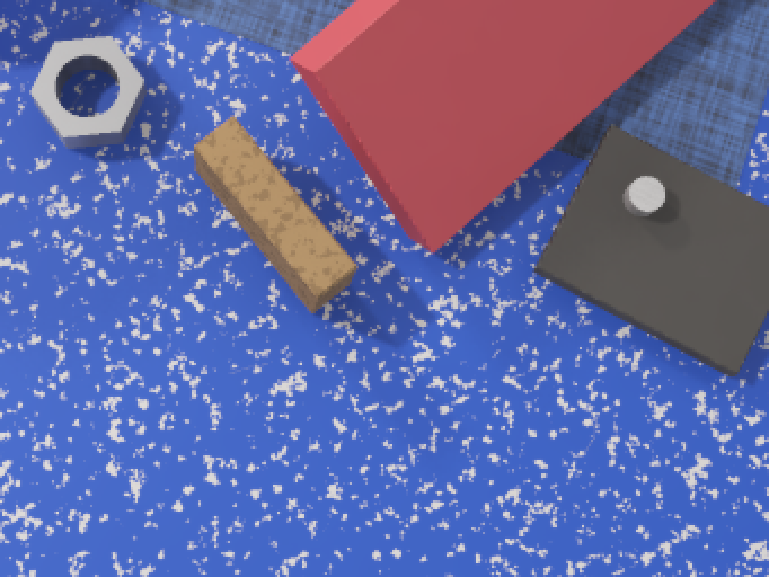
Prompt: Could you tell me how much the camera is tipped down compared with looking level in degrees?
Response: 80 deg

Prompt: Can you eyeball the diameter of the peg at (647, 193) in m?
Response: 0.011 m

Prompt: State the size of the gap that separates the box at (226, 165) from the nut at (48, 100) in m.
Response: 0.026 m

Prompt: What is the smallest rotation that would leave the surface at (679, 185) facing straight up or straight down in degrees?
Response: 0 deg

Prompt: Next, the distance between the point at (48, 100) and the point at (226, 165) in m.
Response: 0.066 m

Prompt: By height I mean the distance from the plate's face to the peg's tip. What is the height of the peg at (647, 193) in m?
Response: 0.008 m

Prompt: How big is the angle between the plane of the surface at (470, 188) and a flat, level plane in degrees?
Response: 41 deg

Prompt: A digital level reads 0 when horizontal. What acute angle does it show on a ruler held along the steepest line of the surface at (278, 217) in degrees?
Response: 0 deg

